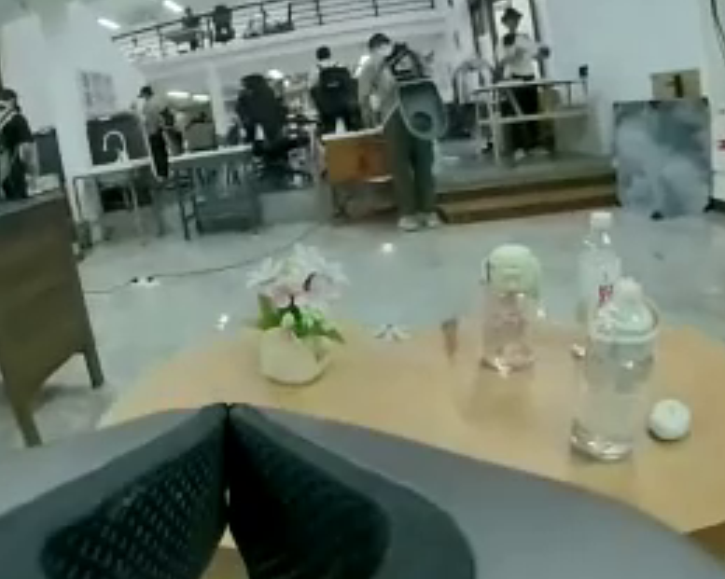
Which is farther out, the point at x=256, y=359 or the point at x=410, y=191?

It would be the point at x=410, y=191.

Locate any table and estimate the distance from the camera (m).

x=488, y=406, 0.62 metres

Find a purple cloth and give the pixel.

This photo doesn't show any purple cloth.

